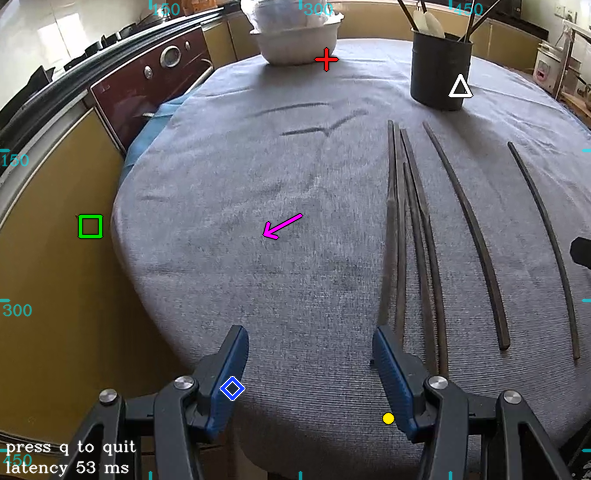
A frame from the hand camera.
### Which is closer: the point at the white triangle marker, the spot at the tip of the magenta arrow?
spot at the tip of the magenta arrow

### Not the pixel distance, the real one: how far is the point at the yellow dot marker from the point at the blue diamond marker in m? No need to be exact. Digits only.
0.08

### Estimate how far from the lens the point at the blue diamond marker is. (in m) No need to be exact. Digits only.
0.09

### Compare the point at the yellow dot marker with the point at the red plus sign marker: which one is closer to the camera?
point at the yellow dot marker

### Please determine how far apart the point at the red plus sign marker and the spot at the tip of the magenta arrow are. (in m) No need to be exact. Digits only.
0.45

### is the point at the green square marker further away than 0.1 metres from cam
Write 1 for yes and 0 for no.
1

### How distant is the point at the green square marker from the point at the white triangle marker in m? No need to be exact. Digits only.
0.50

